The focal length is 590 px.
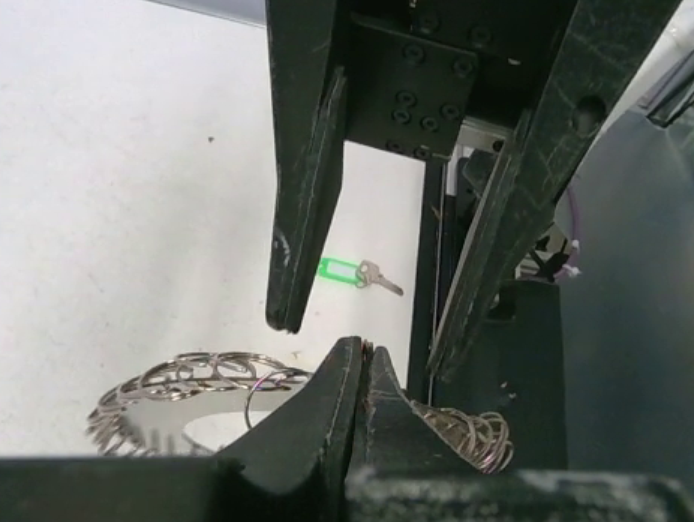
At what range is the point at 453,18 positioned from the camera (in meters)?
0.144

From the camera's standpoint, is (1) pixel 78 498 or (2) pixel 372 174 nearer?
(1) pixel 78 498

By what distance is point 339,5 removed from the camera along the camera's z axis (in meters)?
0.139

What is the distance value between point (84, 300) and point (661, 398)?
1.877ft

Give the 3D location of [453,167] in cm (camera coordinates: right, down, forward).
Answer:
(12.6, -10.9, 69.2)

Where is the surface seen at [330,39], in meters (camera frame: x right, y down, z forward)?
(-0.004, -0.052, 0.143)

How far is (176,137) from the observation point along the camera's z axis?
2.120ft

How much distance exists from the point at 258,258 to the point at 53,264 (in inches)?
7.28

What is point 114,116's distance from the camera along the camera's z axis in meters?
0.646

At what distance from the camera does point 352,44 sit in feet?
0.505

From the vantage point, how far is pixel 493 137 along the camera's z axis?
164mm

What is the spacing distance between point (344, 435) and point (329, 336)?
0.475 metres

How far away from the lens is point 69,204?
585 millimetres

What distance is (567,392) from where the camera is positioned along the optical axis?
0.570 meters

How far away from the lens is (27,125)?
2.043 ft

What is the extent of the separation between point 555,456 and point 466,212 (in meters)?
0.268

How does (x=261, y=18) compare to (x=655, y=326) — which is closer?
(x=655, y=326)

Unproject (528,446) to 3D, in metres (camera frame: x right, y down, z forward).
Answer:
(0.170, 0.173, 0.535)

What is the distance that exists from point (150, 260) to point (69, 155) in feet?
0.485

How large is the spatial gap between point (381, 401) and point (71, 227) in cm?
54.6

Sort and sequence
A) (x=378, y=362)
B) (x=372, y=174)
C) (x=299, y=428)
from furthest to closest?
(x=372, y=174)
(x=378, y=362)
(x=299, y=428)

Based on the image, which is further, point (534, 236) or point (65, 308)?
point (65, 308)

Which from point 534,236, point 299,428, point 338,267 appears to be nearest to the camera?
point 299,428
